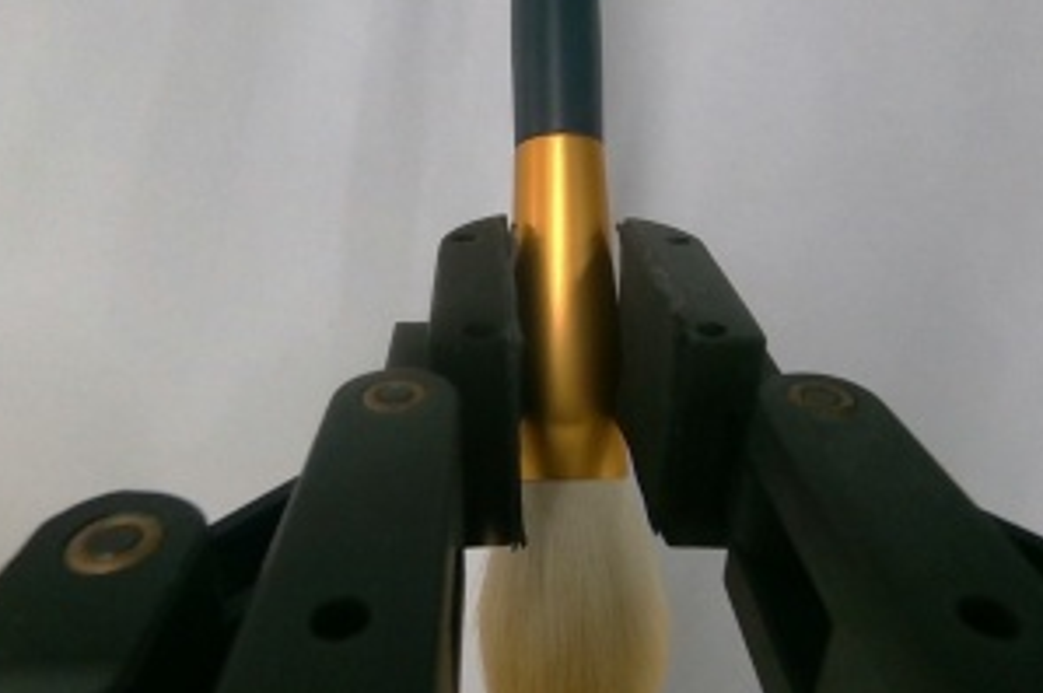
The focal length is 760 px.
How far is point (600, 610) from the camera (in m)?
0.093
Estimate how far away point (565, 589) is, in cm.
9.3
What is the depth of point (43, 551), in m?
0.062
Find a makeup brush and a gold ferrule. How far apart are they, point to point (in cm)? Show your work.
Makeup brush: pixel (575, 624), depth ~ 9.3 cm
Gold ferrule: pixel (565, 267), depth ~ 10.1 cm
Gap in the image plane ~ 4.5 cm
Depth gap = 10.1 - 9.3 = 0.8 cm
Straight-line distance = sqrt(gap in the image plane**2 + depth gap**2) = sqrt(4.5**2 + 0.8**2) = 4.6 cm
